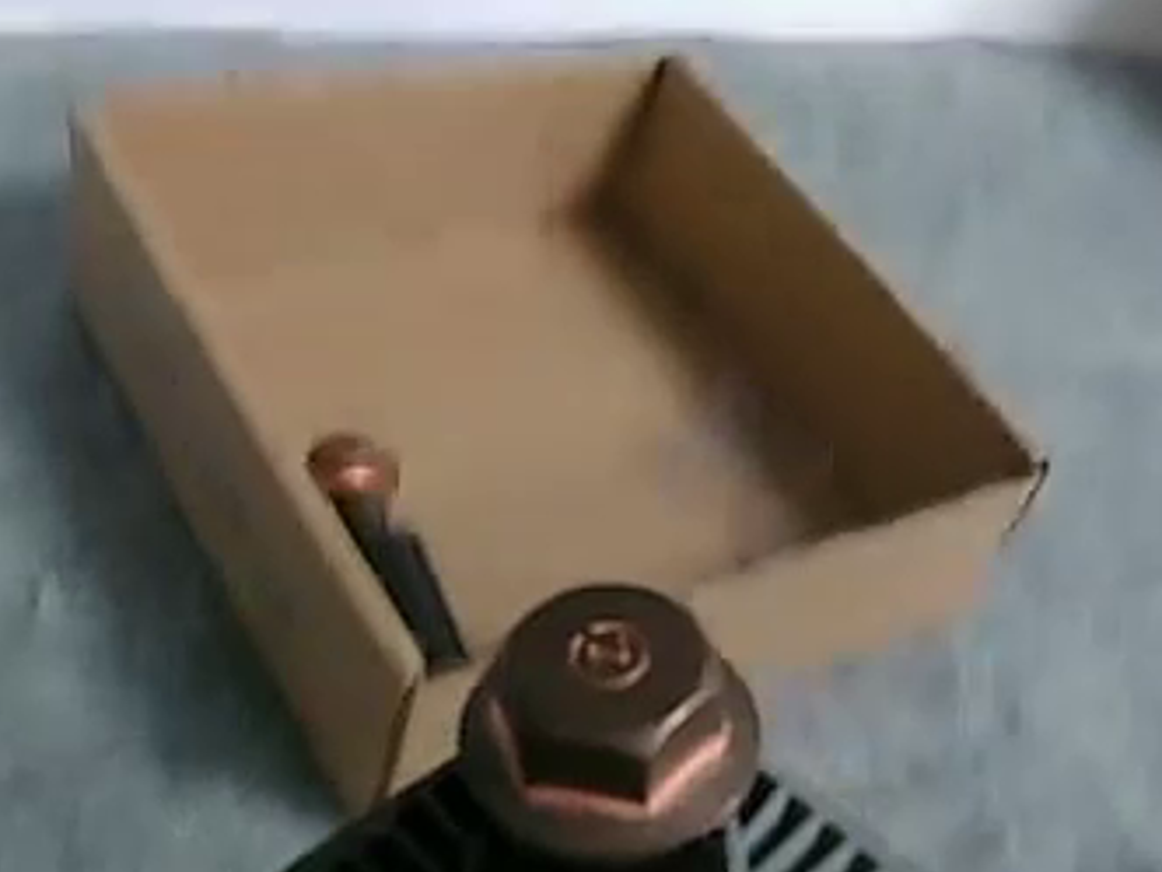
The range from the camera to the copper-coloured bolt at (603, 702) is 10.8 cm.
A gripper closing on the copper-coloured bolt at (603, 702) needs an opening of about 1.9 cm.
